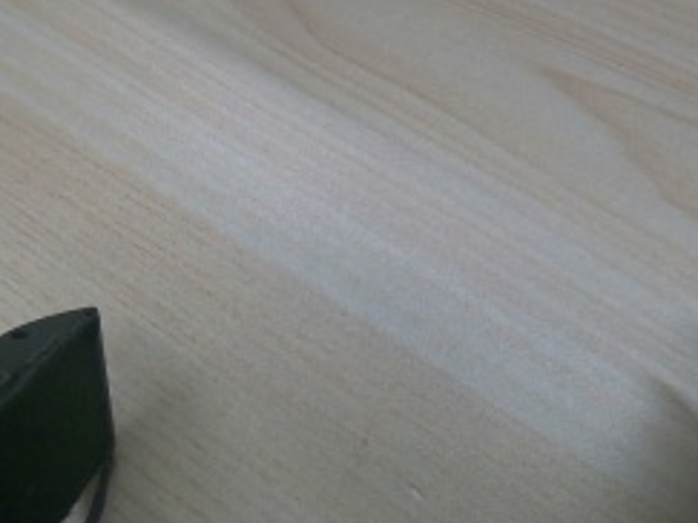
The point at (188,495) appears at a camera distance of 9.2 centimetres.
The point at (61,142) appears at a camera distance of 12.6 centimetres.
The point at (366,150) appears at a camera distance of 12.4 centimetres.
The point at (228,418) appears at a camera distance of 9.8 centimetres.
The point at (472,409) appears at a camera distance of 9.8 centimetres.
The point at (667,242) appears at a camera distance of 11.3 centimetres.
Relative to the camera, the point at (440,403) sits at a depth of 9.9 centimetres.
